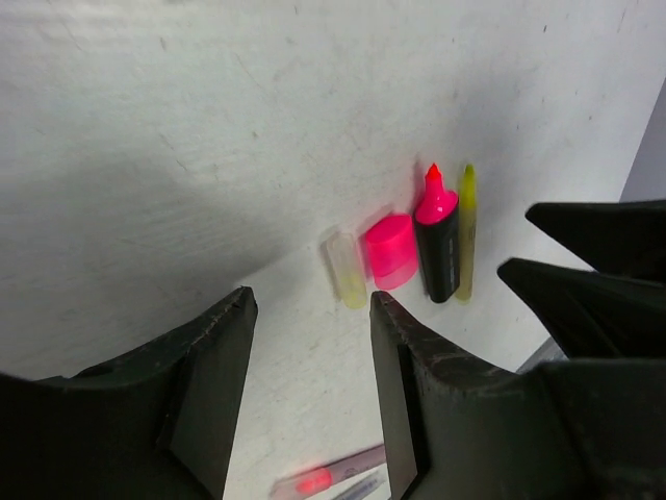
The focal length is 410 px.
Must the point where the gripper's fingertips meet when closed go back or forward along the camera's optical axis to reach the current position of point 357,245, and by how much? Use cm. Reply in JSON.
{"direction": "forward", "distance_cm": 4.5}

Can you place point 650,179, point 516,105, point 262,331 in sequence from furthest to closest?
point 650,179, point 516,105, point 262,331

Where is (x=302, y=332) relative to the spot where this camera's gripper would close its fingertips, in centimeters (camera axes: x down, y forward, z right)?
(2.0, 4.3, -0.5)

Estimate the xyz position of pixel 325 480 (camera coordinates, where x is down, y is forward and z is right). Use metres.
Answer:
(0.140, 0.250, 0.000)

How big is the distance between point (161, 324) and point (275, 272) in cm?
4.7

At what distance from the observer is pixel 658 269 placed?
0.222m

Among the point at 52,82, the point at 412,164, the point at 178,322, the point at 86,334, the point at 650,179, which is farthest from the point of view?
the point at 650,179

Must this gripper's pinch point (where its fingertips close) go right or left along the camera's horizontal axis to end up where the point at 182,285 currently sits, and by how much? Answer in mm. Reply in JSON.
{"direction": "left", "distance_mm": 43}

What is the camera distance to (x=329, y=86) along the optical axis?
0.484 feet

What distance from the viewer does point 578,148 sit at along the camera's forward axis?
33.8 centimetres

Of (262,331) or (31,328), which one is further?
(262,331)

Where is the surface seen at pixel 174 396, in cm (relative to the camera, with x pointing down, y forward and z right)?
(2.7, 7.7, -2.9)

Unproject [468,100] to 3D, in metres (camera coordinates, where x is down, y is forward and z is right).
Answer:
(-0.079, 0.208, 0.074)

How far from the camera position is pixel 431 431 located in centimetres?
6.4

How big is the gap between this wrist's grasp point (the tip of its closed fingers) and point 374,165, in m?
0.069

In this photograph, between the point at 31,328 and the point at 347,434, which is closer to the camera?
the point at 31,328

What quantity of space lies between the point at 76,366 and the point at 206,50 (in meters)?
0.103

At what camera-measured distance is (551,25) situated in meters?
0.233

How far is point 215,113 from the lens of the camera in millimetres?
124

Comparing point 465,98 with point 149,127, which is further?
point 465,98

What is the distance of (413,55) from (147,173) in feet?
0.389

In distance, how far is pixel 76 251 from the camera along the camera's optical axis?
0.369 feet

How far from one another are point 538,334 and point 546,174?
0.837 ft

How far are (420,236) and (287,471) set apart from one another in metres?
0.152

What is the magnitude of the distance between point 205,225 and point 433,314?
188 millimetres

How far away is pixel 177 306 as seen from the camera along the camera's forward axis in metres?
0.141

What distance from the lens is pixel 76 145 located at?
10.3cm
